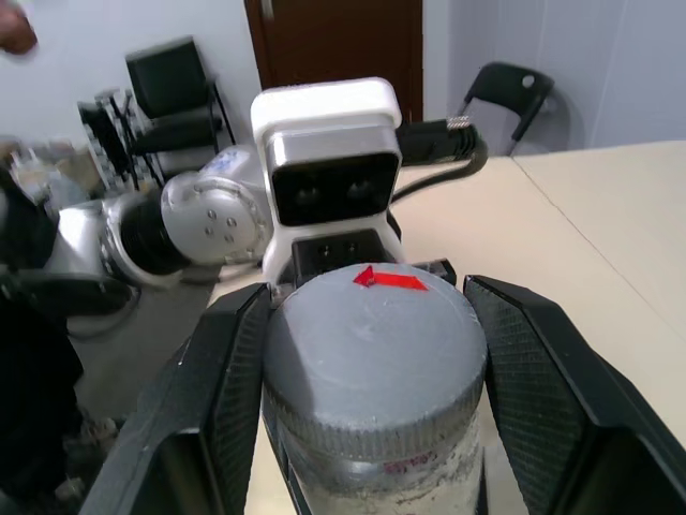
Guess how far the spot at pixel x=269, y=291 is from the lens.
Roughly 9.4 cm.
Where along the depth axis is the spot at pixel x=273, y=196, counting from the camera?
It's about 14.1 cm away.
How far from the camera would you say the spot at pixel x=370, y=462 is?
Maybe 7.3 cm.
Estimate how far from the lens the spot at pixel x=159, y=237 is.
Maybe 25.4 cm.
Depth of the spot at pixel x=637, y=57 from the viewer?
I'd say 83.4 cm.
